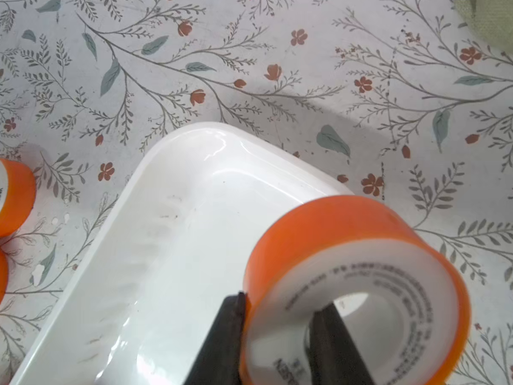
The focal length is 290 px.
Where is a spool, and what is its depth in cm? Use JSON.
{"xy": [341, 251], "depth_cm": 7.8}
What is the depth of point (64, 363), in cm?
18.0
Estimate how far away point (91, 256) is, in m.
0.17
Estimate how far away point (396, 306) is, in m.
0.09
